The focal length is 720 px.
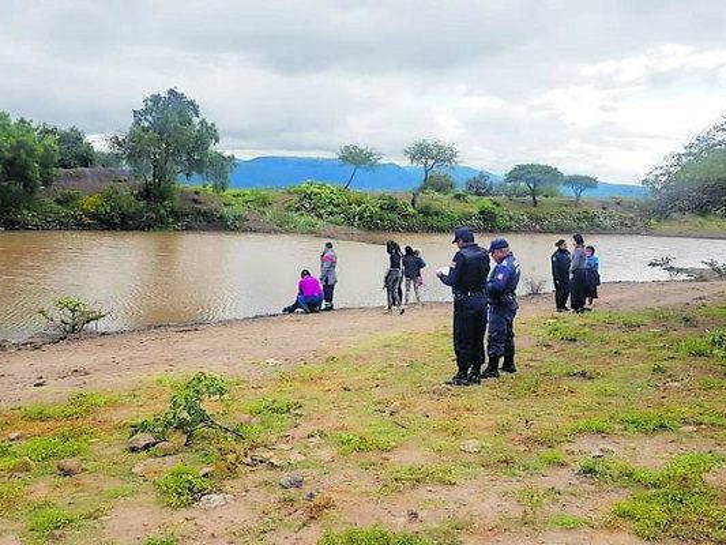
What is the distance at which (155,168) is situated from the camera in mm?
55661

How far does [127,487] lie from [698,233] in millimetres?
75450

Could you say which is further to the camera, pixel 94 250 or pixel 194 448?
pixel 94 250

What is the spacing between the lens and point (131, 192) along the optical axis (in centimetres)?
5583

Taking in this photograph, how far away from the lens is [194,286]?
24815 mm

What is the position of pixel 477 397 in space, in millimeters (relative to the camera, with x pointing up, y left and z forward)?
(-1440, -1322, 8240)

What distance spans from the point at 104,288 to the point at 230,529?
2021 cm

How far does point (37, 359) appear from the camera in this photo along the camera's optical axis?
12.8 metres

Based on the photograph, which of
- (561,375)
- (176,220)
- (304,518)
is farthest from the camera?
(176,220)

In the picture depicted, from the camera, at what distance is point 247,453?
6.41m

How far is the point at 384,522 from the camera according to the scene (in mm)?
4951

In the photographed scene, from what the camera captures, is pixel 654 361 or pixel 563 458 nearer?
pixel 563 458

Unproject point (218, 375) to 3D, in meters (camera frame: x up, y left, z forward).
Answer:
(-1.44, 2.02, 10.05)

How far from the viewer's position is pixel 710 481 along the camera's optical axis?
17.9ft

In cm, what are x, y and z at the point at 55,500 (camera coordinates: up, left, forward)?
(-173, 233, 547)

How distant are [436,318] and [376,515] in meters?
11.9

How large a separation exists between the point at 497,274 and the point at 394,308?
917 centimetres

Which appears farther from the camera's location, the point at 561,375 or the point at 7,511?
the point at 561,375

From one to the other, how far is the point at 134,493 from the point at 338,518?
168 cm

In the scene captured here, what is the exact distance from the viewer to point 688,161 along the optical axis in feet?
45.0

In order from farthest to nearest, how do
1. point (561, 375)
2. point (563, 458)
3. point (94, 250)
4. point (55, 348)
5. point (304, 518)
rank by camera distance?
point (94, 250), point (55, 348), point (561, 375), point (563, 458), point (304, 518)

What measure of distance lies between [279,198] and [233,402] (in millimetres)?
59361

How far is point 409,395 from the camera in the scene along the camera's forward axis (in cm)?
838
